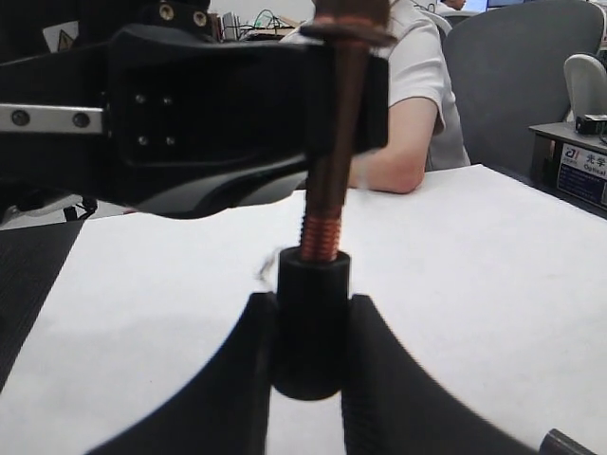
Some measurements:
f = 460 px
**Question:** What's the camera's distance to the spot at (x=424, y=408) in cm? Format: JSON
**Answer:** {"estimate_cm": 6.9}

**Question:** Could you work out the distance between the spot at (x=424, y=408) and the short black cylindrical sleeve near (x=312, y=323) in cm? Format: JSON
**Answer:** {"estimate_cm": 3.9}

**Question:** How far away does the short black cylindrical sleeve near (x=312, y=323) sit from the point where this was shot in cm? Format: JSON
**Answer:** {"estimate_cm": 10.4}

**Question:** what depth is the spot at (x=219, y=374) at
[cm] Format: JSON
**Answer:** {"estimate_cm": 7.9}

